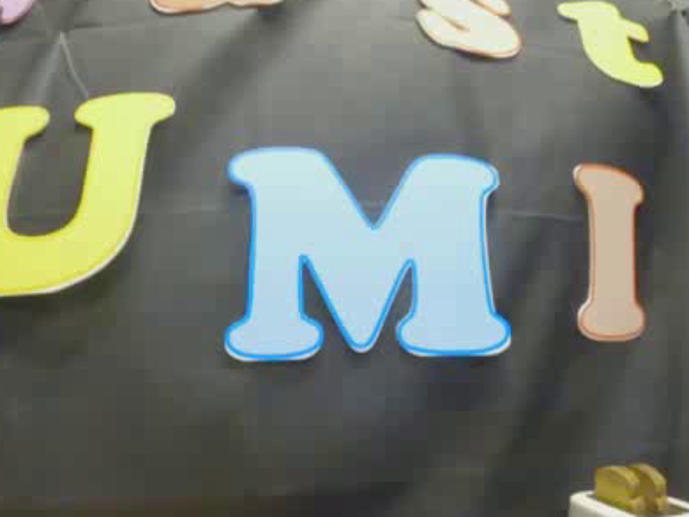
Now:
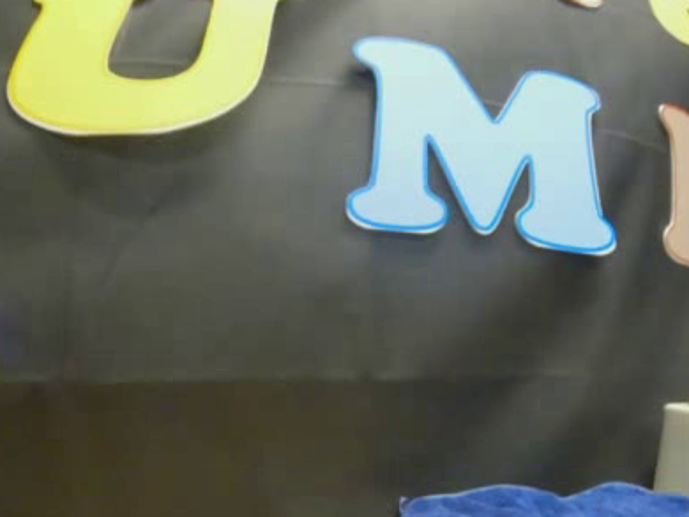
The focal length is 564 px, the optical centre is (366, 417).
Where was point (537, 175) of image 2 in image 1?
[421, 280]
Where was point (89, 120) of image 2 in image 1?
out of view
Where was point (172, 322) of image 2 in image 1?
[88, 452]
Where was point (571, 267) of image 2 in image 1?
[463, 368]
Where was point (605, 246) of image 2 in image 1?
[497, 344]
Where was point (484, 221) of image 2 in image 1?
[362, 338]
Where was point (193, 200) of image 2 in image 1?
[97, 341]
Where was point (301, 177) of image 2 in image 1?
[188, 309]
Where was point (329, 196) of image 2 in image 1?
[213, 328]
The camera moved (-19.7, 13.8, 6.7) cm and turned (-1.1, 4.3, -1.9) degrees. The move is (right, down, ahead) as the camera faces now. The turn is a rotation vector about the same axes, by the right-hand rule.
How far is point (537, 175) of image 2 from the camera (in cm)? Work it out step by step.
Same point in image 1: (421, 280)
Lens distortion: too large to triangulate
Estimated depth ≈ 65.3 cm
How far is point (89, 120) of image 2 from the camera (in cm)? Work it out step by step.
Same point in image 1: out of view, so can't triangulate
Estimated depth ≈ 47.5 cm
